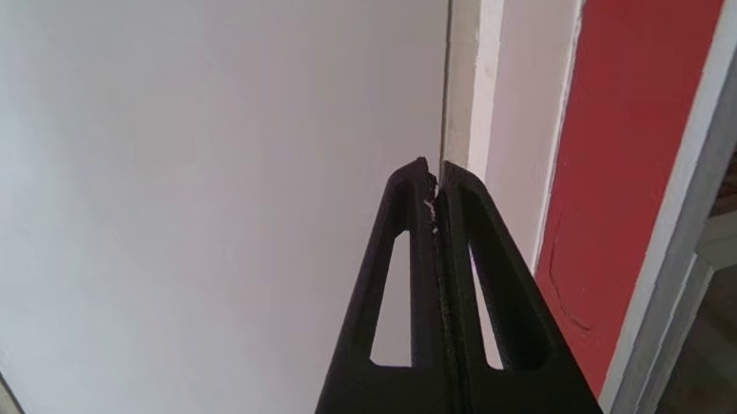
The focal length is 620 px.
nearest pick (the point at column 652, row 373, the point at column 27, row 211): point at column 27, row 211
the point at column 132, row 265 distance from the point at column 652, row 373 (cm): 56.7
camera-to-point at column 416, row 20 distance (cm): 59.0
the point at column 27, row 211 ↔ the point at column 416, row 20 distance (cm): 39.9
